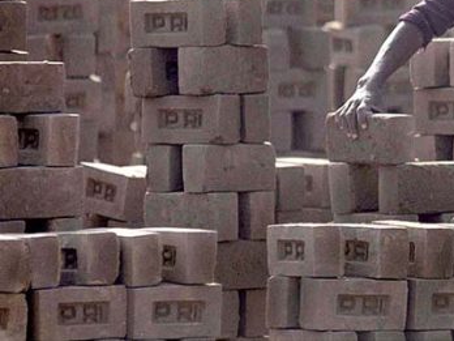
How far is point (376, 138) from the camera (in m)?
15.03
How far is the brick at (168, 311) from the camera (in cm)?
1368.7
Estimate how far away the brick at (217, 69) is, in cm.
1547.7
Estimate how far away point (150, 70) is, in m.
15.66
